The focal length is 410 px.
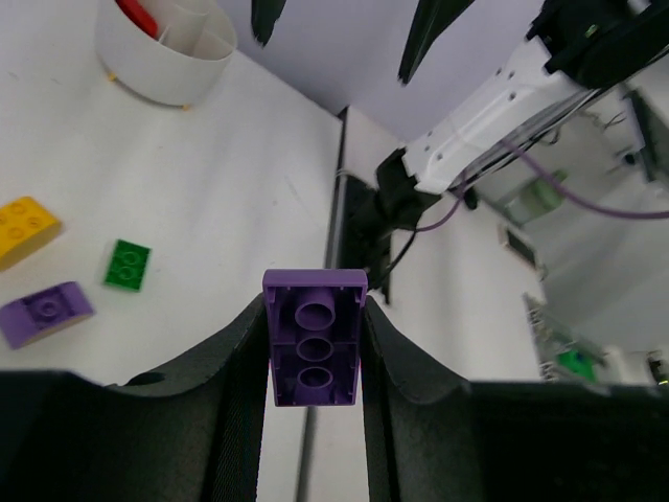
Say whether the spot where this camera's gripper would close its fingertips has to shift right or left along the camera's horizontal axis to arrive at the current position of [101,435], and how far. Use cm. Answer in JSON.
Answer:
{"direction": "left", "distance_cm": 1.9}

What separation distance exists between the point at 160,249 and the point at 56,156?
134mm

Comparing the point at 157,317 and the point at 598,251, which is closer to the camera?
the point at 157,317

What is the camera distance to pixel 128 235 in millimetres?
409

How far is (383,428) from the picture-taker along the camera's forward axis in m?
0.074

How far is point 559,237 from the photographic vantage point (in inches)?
45.53

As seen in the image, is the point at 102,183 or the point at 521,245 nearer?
the point at 102,183

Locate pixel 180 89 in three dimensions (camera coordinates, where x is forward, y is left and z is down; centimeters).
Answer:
(48.6, 18.3, -19.6)

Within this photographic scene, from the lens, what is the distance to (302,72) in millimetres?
740

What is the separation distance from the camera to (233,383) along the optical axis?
0.085 metres

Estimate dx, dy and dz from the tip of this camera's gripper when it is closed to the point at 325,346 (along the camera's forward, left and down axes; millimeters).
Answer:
(-7, -3, 15)

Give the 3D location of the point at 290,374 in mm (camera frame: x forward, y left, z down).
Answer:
(148, 16, 44)

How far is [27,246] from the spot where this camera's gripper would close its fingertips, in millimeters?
305

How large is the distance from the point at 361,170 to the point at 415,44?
1.774 ft

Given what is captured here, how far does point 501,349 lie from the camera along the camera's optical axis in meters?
0.738

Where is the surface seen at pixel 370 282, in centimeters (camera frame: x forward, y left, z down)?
(58.6, -5.3, 4.2)

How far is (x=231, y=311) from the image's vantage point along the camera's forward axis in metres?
0.442

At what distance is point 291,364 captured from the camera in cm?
14.5

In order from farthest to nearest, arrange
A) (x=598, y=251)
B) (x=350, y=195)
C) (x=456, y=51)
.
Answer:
1. (x=598, y=251)
2. (x=456, y=51)
3. (x=350, y=195)

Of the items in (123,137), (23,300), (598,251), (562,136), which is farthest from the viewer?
(598,251)

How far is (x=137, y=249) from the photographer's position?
390 millimetres

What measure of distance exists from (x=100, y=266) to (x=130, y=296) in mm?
39

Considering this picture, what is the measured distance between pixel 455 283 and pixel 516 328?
0.595 feet

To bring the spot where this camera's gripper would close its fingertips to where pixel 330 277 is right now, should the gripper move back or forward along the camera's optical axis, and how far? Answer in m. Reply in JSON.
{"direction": "back", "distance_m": 0.024}

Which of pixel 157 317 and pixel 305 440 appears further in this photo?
pixel 305 440

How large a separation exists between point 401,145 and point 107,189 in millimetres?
588

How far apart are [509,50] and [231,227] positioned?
1.839ft
